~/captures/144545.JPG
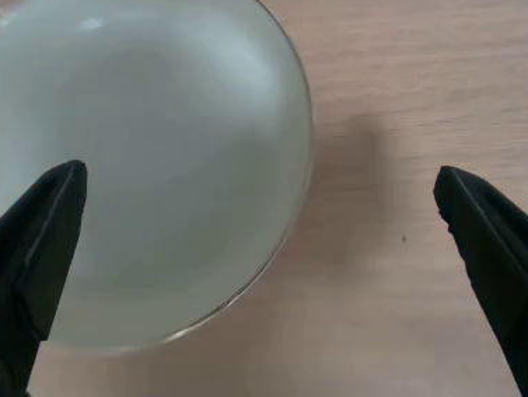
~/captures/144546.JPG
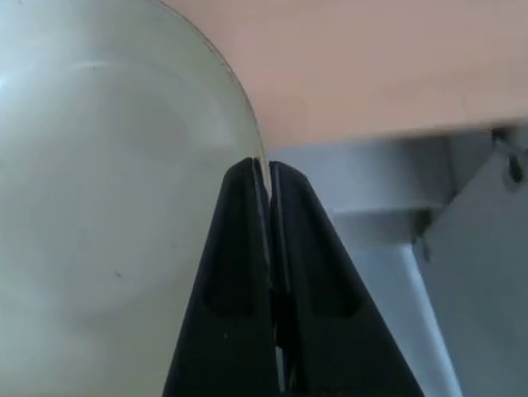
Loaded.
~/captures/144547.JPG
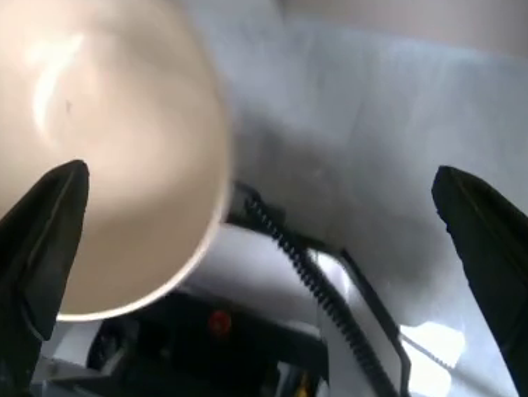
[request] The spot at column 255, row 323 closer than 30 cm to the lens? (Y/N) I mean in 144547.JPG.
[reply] N
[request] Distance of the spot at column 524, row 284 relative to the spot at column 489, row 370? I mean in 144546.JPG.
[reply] Straight line: 24.7 cm.
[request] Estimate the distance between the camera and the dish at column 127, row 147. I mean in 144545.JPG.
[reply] The camera is 18.5 cm from the dish at column 127, row 147.
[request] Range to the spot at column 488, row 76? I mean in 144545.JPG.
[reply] Approximately 17.2 cm.
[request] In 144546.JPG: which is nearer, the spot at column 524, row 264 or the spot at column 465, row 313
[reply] The spot at column 524, row 264 is closer.
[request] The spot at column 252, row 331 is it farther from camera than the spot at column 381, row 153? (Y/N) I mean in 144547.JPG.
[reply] N
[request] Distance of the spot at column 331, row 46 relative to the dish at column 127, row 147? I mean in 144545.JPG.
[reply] Somewhere around 9.1 cm.
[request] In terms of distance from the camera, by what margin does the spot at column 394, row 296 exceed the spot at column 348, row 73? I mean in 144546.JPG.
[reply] By about 70.7 cm.
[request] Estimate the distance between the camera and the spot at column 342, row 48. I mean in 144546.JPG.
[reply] Roughly 29.6 cm from the viewpoint.
